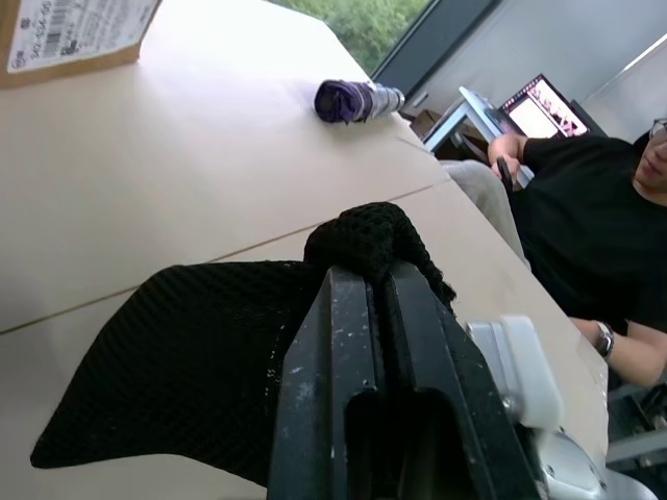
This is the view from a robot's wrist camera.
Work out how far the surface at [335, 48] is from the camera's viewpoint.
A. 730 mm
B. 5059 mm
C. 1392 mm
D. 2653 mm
A
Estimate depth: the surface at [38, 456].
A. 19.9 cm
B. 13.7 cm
B
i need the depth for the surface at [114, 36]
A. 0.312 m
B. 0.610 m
A
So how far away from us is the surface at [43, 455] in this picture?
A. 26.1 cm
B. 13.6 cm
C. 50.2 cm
B
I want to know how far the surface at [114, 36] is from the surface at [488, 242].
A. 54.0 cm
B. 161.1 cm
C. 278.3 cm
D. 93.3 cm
A
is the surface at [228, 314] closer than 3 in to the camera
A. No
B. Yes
A
